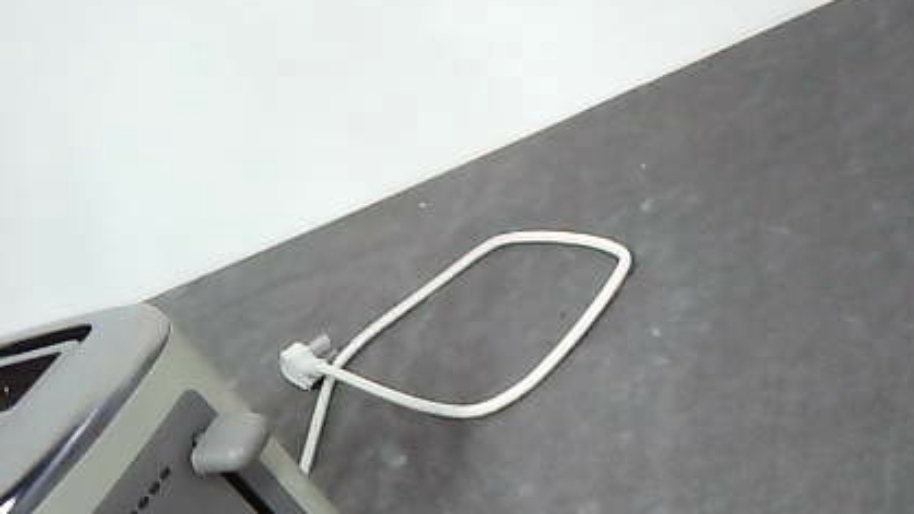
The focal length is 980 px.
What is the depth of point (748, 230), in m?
0.570
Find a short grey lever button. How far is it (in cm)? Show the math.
Position in the image: (230, 442)
Edge pixels: (199, 474), (259, 413)
Size in pixels = √((259 − 199)² + (474 − 413)²) = 86 px
Physical size ≈ 3.3 cm
Depth = focal length × physical size / size in pixels = 980 × 3.3 / 86 = 37.6 cm
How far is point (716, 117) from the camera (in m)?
0.693
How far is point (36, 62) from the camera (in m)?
0.825
